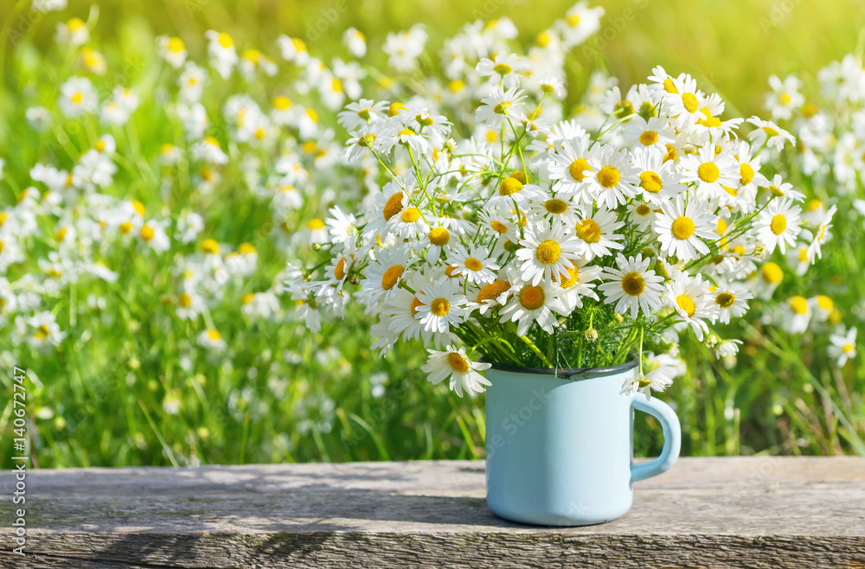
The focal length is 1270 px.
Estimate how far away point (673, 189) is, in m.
0.662
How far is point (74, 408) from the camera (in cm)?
107.4
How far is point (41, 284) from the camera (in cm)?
108.5
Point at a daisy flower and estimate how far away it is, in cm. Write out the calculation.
Pixel: (456, 370)
Edges: (427, 359), (490, 384)
Span in pixels = √((490 - 427)² + (384 - 359)²) = 68 px
True span ≈ 3.6 cm
Distance = focal length × true span / span in pixels = 1270 × 3.6 / 68 = 67.2 cm
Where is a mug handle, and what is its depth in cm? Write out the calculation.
Pixel: (668, 438)
Edges: (656, 476), (661, 400)
Span in pixels = √((661 - 656)² + (476 - 400)²) = 76 px
True span ≈ 4.5 cm
Distance = focal length × true span / span in pixels = 1270 × 4.5 / 76 = 75.2 cm
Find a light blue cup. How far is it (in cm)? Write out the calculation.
Pixel: (567, 444)
Edges: (486, 451), (680, 434)
Span in pixels = √((680 - 486)² + (451 - 434)²) = 195 px
True span ≈ 11.3 cm
Distance = focal length × true span / span in pixels = 1270 × 11.3 / 195 = 73.6 cm
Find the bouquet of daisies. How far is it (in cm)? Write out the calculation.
Pixel: (557, 225)
Edges: (297, 272), (799, 207)
Span in pixels = √((799 - 297)² + (272 - 207)²) = 506 px
True span ≈ 27.6 cm
Distance = focal length × true span / span in pixels = 1270 × 27.6 / 506 = 69.3 cm
